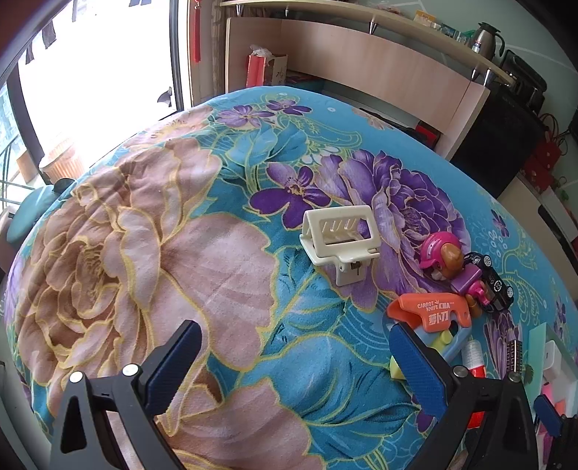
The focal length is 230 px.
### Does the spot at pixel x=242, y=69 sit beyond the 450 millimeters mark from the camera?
yes

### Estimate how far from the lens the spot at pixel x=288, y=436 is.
Estimated at 88 millimeters.

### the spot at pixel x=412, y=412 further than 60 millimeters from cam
yes

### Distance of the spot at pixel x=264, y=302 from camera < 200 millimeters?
yes

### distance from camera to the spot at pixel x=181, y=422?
Around 84 millimeters.

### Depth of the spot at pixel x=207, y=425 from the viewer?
Estimated at 86 millimeters.

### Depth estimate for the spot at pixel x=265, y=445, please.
About 83 millimeters.

